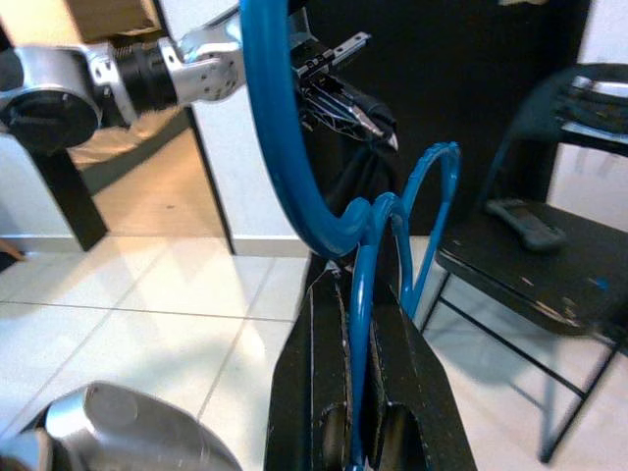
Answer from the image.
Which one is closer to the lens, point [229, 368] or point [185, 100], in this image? Point [185, 100]
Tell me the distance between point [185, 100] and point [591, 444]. 103.1 centimeters
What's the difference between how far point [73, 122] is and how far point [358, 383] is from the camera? 23.2 centimeters
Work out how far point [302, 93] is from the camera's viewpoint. 31.3 centimeters
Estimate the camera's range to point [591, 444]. 82.5 centimeters
